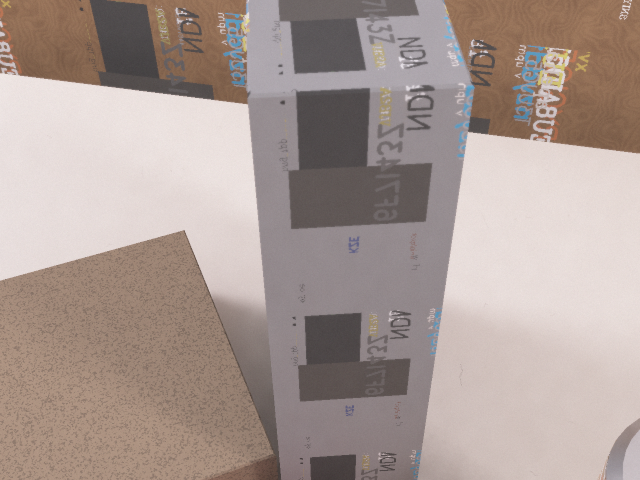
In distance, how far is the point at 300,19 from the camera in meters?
0.227

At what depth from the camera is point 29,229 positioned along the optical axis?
0.511 m

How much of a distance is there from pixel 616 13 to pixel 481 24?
87mm

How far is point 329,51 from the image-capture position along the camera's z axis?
0.707 ft

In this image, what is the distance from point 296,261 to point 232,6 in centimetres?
39.2

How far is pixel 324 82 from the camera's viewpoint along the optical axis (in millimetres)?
205

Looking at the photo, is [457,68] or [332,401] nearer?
[457,68]

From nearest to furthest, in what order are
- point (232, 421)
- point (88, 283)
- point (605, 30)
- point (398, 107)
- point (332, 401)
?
point (398, 107), point (332, 401), point (232, 421), point (88, 283), point (605, 30)

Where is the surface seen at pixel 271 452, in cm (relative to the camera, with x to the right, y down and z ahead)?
(-2.0, 8.9, 34.3)

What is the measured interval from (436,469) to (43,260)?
0.861 feet

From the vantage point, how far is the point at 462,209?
20.45 inches

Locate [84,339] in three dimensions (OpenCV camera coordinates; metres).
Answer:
(-0.111, 0.047, 0.387)

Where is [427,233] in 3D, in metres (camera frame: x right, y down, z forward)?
(0.032, -0.002, 0.240)

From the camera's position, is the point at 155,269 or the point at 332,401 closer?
the point at 332,401

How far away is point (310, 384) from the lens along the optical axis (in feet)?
0.949

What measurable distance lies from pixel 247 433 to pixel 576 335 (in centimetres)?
19.9

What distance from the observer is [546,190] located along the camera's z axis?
531 mm

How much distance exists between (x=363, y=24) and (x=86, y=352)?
0.745 ft

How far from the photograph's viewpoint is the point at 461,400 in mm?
418

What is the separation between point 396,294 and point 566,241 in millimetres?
272

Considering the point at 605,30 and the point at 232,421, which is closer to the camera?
the point at 232,421

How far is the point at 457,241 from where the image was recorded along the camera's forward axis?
49.9cm

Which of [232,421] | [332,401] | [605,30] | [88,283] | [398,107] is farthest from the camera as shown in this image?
[605,30]
